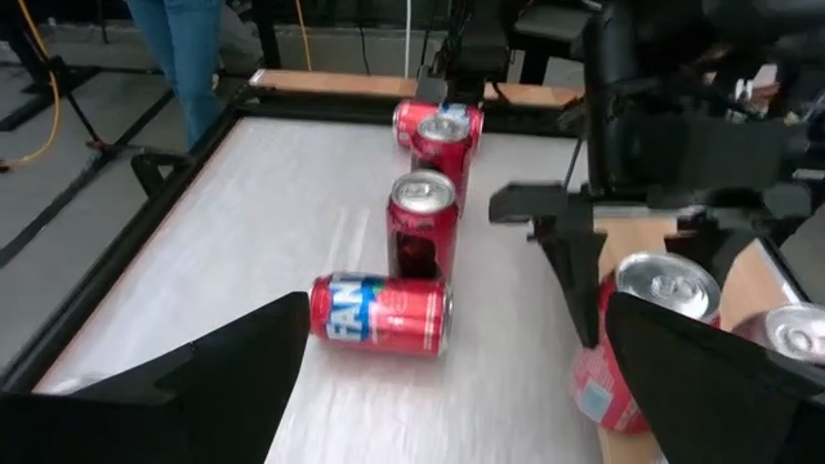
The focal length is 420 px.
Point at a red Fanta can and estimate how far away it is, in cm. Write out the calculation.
Pixel: (380, 313)
Endpoints: (375, 349), (382, 277)
Span in pixels = √((382 - 375)² + (349 - 277)²) = 72 px
True span ≈ 6.1 cm
Distance = focal length × true span / span in pixels = 420 × 6.1 / 72 = 35.6 cm
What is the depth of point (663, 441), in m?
0.09
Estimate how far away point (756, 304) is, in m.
0.37
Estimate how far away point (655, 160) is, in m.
0.22
